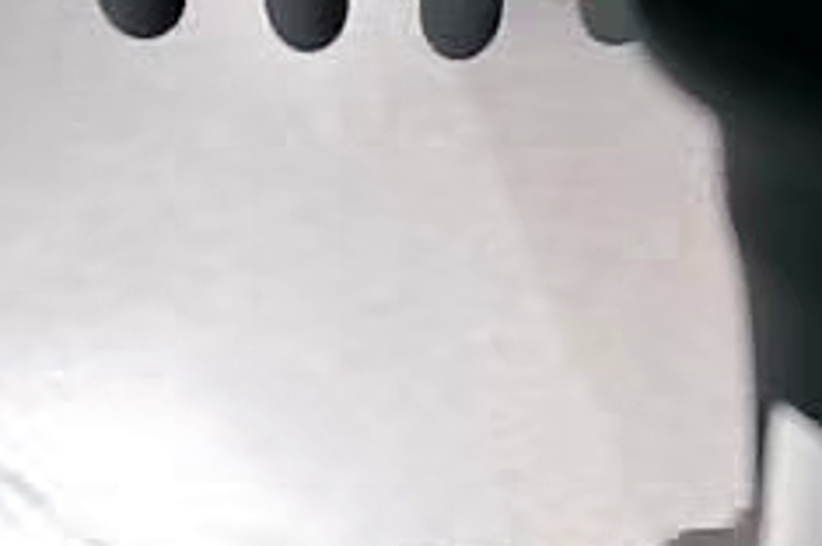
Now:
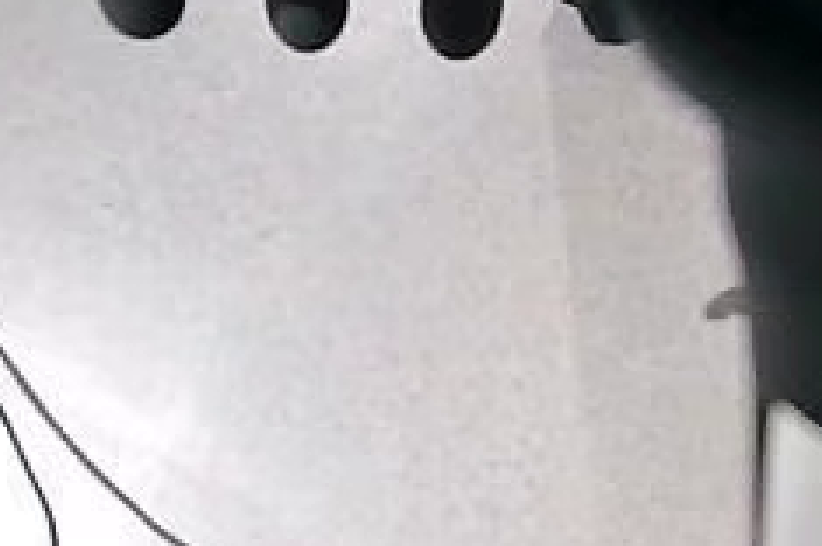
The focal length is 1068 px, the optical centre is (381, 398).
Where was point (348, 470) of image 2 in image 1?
[351, 482]
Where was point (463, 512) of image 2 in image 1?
[475, 495]
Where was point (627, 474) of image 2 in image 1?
[629, 416]
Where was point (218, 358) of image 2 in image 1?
[198, 404]
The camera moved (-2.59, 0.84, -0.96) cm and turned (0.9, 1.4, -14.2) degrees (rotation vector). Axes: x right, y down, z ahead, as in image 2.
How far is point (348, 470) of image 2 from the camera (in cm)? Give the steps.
Match in image 1: (351, 482)
Lens distortion: small
Corrected for the turn = (351, 482) rotated by (-0.9, -1.4, 14.2) degrees = (303, 486)
Shift in x = 303 - 348 = -45 px
Pixels from centre = 303 - 381 = -78 px
Depth = (focal length · move right - pixels from centre · move ahead) / shift = (1068 · (-2.59) - (-78) · (-0.96)) / (-45) = (-2766.12 - 74.88) / (-45) = -2841 / (-45) = 63.1 cm
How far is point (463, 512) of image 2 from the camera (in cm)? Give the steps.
Match in image 1: (475, 495)
Lens distortion: small
Corrected for the turn = (475, 495) rotated by (-0.9, -1.4, 14.2) degrees = (420, 529)
Shift in x = 420 - 463 = -43 px
Pixels from centre = 420 - 381 = 39 px
Depth = (focal length · move right - pixels from centre · move ahead) / shift = (1068 · (-2.59) - 39 · (-0.96)) / (-43) = (-2766.12 - (-37.44)) / (-43) = -2728.68 / (-43) = 63.5 cm
